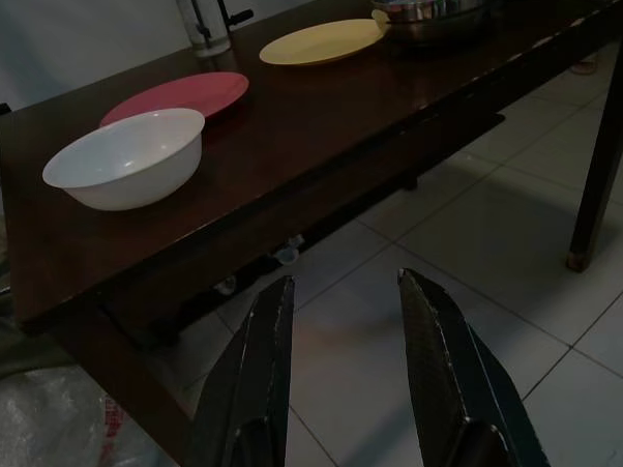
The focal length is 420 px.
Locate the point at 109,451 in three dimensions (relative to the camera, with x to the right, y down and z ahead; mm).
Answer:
(-385, 417, 794)

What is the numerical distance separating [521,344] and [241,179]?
2.632 feet

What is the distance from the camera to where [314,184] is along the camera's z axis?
1.253 ft

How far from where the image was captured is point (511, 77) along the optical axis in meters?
0.486

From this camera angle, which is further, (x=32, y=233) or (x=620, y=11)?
(x=620, y=11)

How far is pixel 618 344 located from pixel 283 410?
41.15 inches

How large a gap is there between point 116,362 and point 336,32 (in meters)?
0.612

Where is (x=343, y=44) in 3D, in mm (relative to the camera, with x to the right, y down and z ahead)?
(52, -307, 670)

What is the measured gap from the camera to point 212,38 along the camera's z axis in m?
0.780

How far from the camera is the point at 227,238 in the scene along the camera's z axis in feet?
1.156

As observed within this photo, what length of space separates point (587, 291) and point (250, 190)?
37.70 inches

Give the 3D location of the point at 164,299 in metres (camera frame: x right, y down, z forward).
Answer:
(-0.123, 0.055, 0.350)

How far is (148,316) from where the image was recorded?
35.1 cm

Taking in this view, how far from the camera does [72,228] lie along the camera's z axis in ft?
1.238

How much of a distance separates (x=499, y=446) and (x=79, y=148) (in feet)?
1.489

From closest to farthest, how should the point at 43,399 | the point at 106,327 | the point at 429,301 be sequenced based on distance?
the point at 429,301, the point at 106,327, the point at 43,399

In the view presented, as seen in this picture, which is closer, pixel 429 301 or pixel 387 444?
pixel 429 301

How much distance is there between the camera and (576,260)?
1.015m

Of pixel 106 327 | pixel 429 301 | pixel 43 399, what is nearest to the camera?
pixel 429 301

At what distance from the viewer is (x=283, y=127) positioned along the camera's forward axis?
0.456m

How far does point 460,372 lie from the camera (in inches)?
2.87

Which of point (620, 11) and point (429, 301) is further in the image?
point (620, 11)

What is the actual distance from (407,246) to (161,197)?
0.959 m
